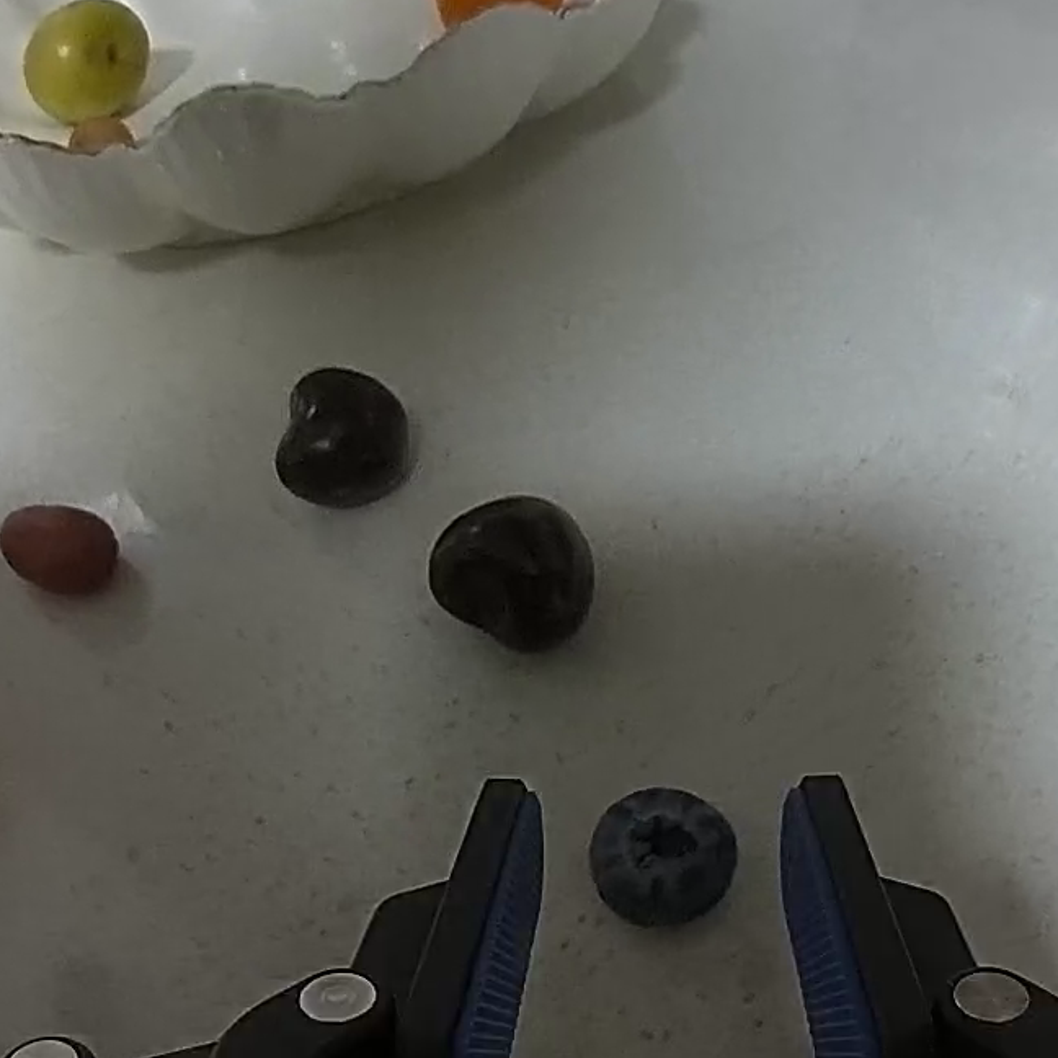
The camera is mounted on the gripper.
- I need to know whether the blueberry is too wide for fingers that open to 0.042 meters. Is it? (yes/no)
= no
- Answer down or up: on screen, which way is the bowl at pixel (255, 165) from the blueberry?
= up
- Which way does the bowl at pixel (255, 165) need to move, left or right, to be horizontally centred in the photo?
= right
